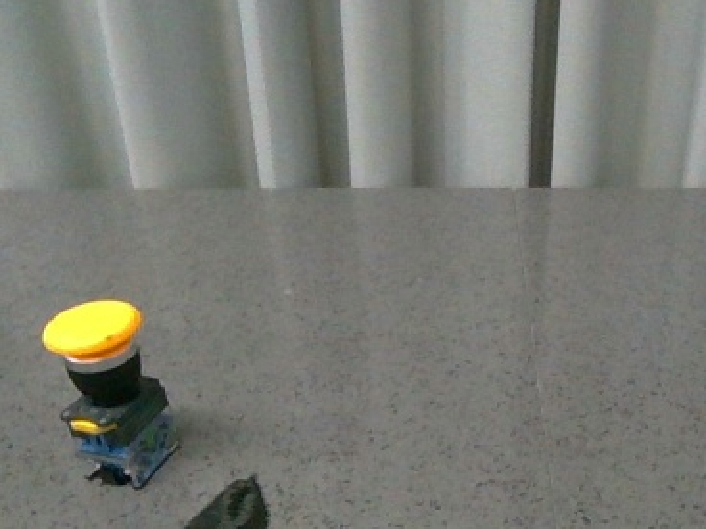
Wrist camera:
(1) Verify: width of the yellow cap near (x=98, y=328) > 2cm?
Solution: Yes
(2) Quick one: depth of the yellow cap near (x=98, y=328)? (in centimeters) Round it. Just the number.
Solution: 31
